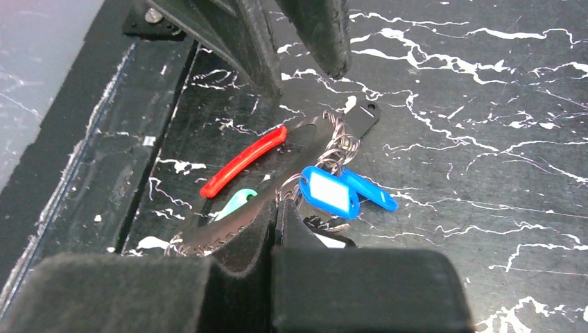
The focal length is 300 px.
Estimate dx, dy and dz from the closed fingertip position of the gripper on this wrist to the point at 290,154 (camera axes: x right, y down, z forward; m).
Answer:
(0.005, -0.030, 0.091)

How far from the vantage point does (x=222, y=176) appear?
0.755 ft

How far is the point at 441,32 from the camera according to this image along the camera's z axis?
0.894ft

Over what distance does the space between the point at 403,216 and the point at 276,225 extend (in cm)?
13.5

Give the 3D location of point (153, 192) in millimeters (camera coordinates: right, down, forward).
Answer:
(-113, 18, 240)

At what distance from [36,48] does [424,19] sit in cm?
40.4

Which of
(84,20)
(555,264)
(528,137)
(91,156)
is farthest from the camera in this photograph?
(84,20)

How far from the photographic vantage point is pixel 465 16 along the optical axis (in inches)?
10.91

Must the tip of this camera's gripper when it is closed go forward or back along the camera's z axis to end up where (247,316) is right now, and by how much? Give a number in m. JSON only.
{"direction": "back", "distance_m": 0.092}

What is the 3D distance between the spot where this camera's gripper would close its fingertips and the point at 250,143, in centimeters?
11.0

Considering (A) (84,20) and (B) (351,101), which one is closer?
(B) (351,101)

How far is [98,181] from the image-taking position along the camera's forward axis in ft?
0.826

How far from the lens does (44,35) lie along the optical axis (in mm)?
330

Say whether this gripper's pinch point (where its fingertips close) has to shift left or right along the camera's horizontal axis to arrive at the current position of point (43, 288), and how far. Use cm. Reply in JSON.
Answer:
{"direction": "left", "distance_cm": 1.8}

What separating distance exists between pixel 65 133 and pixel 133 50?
10.5 centimetres

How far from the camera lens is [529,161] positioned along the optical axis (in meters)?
0.218

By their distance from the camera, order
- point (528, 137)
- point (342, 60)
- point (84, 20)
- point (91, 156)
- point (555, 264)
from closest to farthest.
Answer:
point (342, 60) < point (555, 264) < point (528, 137) < point (91, 156) < point (84, 20)

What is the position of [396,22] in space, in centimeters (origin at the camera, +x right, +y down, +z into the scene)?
(9.6, -13.9, 28.3)

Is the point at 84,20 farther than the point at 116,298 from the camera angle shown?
Yes

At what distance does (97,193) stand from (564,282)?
342 mm

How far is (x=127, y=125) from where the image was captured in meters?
0.271

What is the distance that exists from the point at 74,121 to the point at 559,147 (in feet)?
1.329

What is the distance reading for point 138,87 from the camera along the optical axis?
0.943 feet

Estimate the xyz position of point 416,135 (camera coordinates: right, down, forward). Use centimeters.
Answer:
(9.6, -2.7, 23.6)

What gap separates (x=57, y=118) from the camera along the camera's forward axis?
0.916 feet

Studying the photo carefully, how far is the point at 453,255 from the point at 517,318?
4.9 cm
